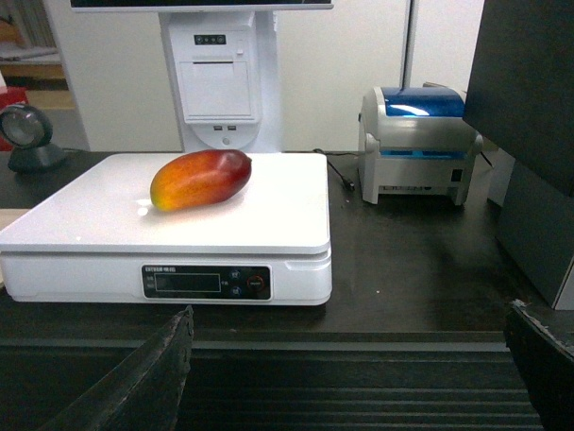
The gripper's remaining advance to be level with the scale at (x=214, y=259) is 9.4 inches.
In the left-right direction, the mango at (x=206, y=177) is displaced from the claw by 5.0 inches to the left.
The axial distance from the jaws to the mango at (x=206, y=177) is 12.5 inches.
Horizontally, the scale at (x=214, y=259) is offset from the gripper to the left.
